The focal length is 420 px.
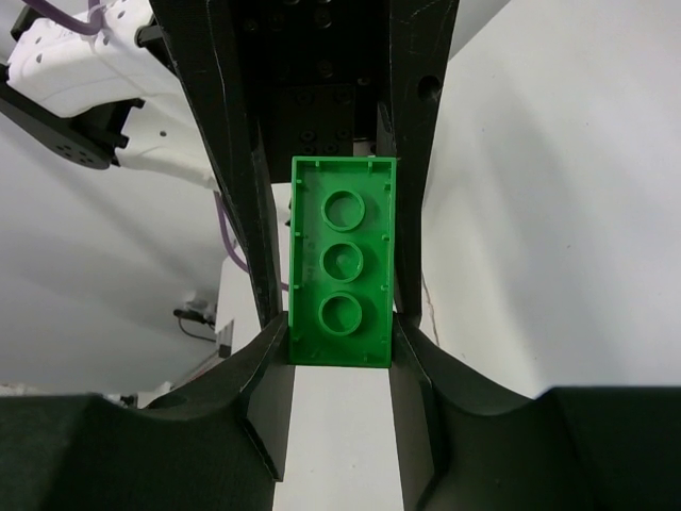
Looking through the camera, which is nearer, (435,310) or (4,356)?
(435,310)

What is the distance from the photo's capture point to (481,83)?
563 mm

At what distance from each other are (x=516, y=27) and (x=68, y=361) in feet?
5.571

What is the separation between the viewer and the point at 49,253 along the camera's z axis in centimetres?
106.4

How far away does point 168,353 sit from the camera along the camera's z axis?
1.554 metres

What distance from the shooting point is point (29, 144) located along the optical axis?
2.705 feet

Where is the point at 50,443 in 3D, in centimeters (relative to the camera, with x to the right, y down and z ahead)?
(-2.3, 1.4, 3.2)

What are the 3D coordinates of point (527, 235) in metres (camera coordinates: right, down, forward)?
(0.183, -0.025, 0.426)

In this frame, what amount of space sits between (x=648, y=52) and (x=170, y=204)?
3.052ft

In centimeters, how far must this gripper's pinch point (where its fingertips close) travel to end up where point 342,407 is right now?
43.3

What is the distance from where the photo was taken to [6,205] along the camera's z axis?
3.040ft

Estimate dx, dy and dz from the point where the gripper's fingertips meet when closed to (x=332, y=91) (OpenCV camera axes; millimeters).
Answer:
(-3, -87, 12)

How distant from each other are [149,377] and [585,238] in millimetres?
1730

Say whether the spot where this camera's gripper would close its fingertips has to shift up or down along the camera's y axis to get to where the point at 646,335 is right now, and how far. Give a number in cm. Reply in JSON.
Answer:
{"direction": "down", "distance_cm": 3.6}

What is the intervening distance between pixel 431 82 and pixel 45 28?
1.173 feet

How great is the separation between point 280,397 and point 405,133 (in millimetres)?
90

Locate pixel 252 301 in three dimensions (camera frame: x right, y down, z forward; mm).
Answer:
(-198, 85, 869)

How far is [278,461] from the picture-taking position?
0.352 feet

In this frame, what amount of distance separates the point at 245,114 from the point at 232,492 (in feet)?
0.349

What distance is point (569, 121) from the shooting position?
432 mm

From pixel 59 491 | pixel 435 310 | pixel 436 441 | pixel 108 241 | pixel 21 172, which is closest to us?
pixel 59 491

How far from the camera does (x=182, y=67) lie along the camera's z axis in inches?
4.92

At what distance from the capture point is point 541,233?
414 millimetres

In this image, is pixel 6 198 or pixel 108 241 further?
pixel 108 241

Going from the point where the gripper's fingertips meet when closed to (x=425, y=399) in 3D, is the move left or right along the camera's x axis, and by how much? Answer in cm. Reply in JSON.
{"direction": "right", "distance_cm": 1.7}

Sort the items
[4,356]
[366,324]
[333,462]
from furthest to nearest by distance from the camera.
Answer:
[4,356]
[333,462]
[366,324]

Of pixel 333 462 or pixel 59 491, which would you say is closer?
pixel 59 491
